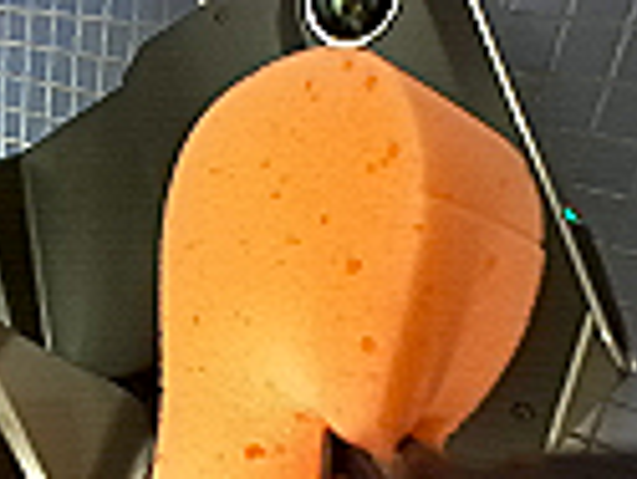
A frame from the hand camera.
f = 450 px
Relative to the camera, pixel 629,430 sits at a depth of 50.0 cm.
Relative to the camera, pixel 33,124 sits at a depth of 69.4 cm.
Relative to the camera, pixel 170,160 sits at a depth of 30.7 cm.
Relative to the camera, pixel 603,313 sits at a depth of 21.9 cm.
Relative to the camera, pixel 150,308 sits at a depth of 35.4 cm.
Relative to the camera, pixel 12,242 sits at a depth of 39.3 cm.
